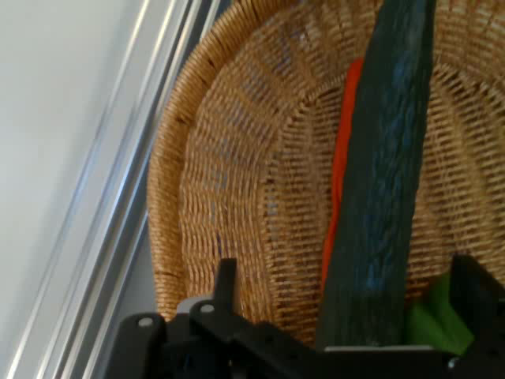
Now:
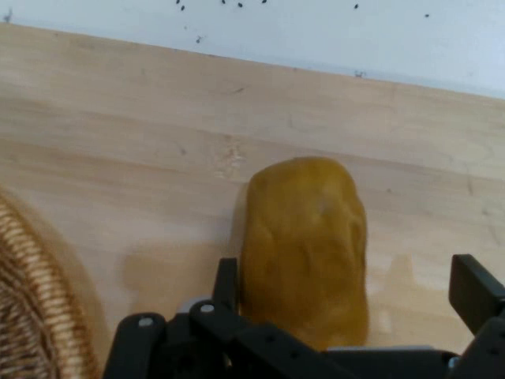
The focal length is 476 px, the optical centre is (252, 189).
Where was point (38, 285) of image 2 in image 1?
out of view
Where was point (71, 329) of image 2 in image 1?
out of view
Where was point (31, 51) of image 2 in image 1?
out of view
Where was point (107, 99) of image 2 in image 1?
out of view
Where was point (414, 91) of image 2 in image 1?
out of view
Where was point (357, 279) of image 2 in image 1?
out of view
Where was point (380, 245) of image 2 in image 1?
out of view
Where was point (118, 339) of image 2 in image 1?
on the gripper
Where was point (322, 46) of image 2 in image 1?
out of view
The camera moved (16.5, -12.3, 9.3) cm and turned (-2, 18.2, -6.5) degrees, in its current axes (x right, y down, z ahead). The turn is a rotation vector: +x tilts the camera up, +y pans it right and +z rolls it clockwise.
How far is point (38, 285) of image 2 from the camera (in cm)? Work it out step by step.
Match in image 1: out of view, so can't triangulate
Depth by eye ≈ 16.4 cm
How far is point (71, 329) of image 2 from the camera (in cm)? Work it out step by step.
Match in image 1: out of view, so can't triangulate
Depth by eye ≈ 16.1 cm
